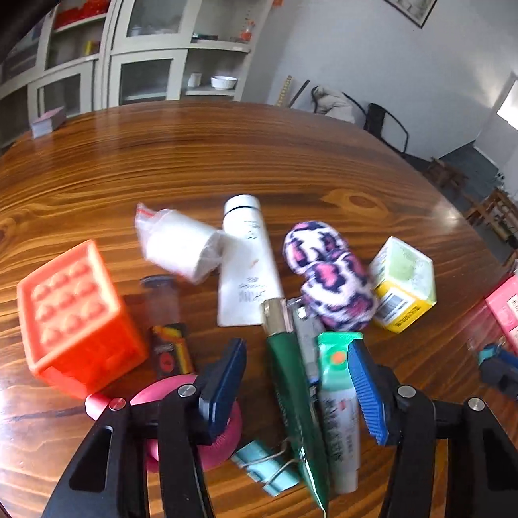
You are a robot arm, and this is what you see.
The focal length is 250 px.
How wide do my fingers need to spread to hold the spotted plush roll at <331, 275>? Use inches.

The real-world width of the spotted plush roll at <331, 275> is close to 1.8 in.

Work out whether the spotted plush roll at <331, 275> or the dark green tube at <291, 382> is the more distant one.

Of the two, the spotted plush roll at <331, 275> and the dark green tube at <291, 382>, the farther is the spotted plush roll.

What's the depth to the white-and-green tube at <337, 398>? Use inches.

Looking through the camera, the white-and-green tube at <337, 398> is about 4.9 in away.

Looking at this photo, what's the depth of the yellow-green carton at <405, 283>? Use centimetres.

In camera coordinates, the yellow-green carton at <405, 283> has a depth of 16.5 cm.

